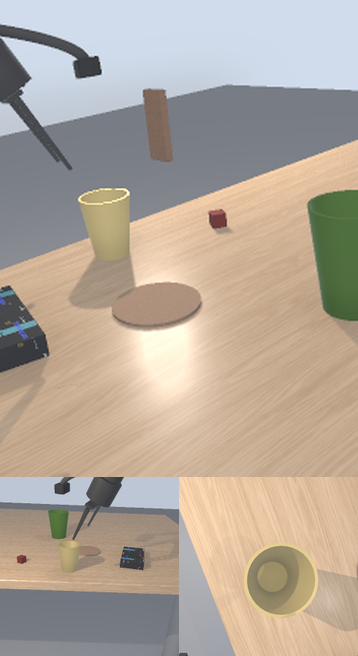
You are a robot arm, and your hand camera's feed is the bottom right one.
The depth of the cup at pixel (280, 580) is 23.2cm.
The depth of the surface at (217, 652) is 81.3cm.
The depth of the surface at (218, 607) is 22.8cm.
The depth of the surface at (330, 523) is 24.4cm.
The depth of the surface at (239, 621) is 23.0cm.
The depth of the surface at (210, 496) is 23.1cm.
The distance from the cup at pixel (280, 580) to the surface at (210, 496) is 15.0cm.
